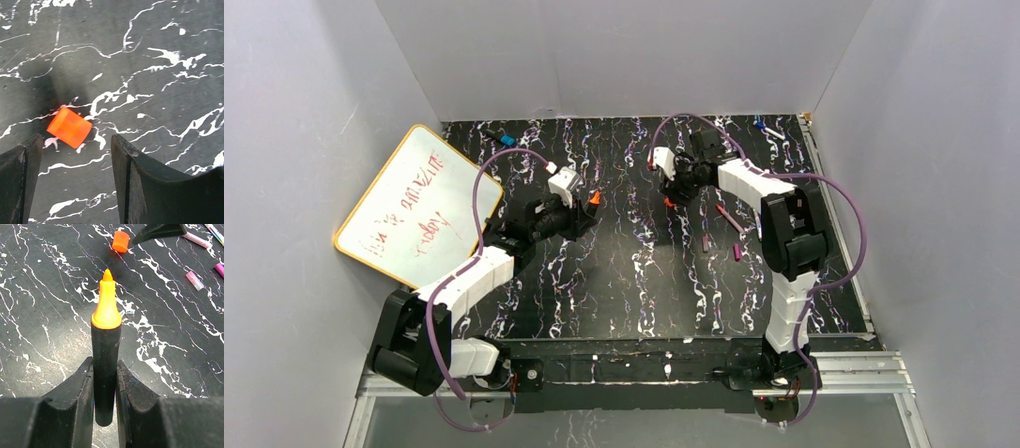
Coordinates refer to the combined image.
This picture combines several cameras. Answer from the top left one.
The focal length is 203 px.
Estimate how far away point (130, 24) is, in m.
0.18
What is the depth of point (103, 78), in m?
0.19
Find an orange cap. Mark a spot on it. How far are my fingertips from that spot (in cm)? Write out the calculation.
Where the fingertips would meet: pixel (75, 138), depth ≈ 14.9 cm
Orange cap: pixel (69, 126), depth ≈ 17.4 cm
Ahead = object depth - fingertip depth = 17.4 - 14.9 = 2.5 cm
Right of the fingertips ≈ -0.6 cm
Down from the fingertips ≈ -0.6 cm
Total distance = sqrt(ahead^2 + right^2 + down^2) = sqrt(2.5^2 + (-0.6)^2 + (-0.6)^2) = 2.6 cm
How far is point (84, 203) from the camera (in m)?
0.21
